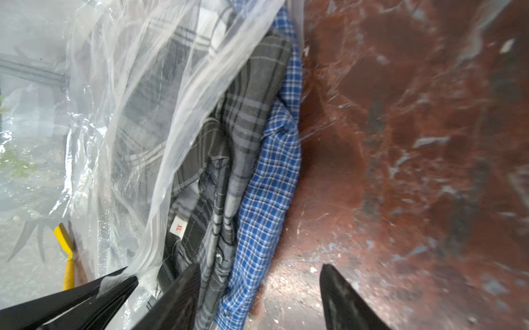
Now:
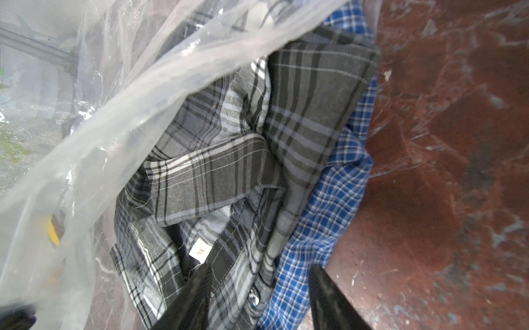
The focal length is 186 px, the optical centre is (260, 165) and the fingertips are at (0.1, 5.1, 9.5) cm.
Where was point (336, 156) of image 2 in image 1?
[269, 125]
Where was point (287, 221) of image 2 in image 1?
[235, 183]
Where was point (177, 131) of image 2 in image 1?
[152, 125]
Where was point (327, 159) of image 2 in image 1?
[262, 128]
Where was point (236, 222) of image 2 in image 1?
[204, 197]
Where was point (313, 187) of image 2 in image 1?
[256, 154]
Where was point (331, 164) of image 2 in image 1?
[267, 132]
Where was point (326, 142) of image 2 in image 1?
[257, 113]
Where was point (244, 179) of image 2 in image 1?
[201, 155]
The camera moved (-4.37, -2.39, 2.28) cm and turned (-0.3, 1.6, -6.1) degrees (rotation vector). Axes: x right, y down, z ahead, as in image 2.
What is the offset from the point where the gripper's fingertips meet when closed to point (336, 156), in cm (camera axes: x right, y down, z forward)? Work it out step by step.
In image 1: (269, 125)
Lens distortion: small
Corrected for the turn = (269, 125) rotated by (0.3, -1.6, 6.1) degrees = (268, 125)
Disparity in x = 268 − 336 = -68 px
Pixels from centre = 268 − 260 = 8 px
Depth = (focal length × move right − pixels from centre × move ahead) / disparity = (186 × (-4.37) − 8 × 2.28) / (-68) = (-812.82 − 18.24) / (-68) = -831.06 / (-68) = 12.2 cm
Right of the camera = (x − centre x) × depth / focal length = (336 − 260) × 12.2 / 186 = 5.0 cm
Down from the camera = (y − centre y) × depth / focal length = (156 − 165) × 12.2 / 186 = -0.6 cm
Offset = (right, down, depth) − fingertips = (5.0, -0.6, 12.2) − (0.1, 5.1, 9.5) = (4.9, -5.7, 2.7) cm
Between the fingers? no
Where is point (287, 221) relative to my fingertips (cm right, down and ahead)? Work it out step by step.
In image 1: (235, 183)
Lens distortion: small
Corrected for the turn = (235, 183) rotated by (0.3, -1.6, 6.1) degrees = (228, 179)
Disparity in x = 228 − 287 = -59 px
Pixels from centre = 228 − 260 = -32 px
Depth = (focal length × move right − pixels from centre × move ahead) / disparity = (186 × (-4.37) − (-32) × 2.28) / (-59) = (-812.82 − (-72.96)) / (-59) = -739.86 / (-59) = 12.5 cm
Right of the camera ≈ 1.8 cm
Down from the camera ≈ 3.5 cm
Offset = (right, down, depth) − fingertips = (1.8, 3.5, 12.5) − (0.1, 5.1, 9.5) = (1.7, -1.6, 3.0) cm
Between the fingers? no
